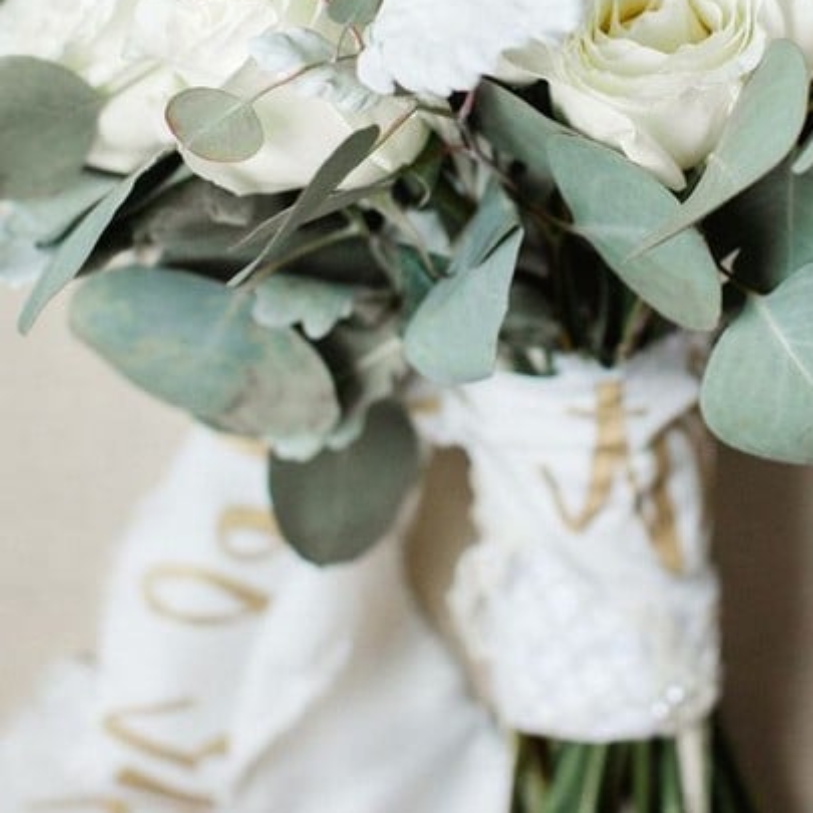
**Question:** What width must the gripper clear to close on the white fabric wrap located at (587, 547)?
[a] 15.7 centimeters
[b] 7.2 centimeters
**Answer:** [b]

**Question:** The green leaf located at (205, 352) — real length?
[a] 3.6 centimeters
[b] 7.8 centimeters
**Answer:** [b]

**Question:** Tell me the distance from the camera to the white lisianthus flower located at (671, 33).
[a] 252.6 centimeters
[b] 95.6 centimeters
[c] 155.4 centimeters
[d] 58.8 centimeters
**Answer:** [d]

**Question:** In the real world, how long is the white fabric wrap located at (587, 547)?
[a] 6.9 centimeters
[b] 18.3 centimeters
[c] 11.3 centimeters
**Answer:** [c]

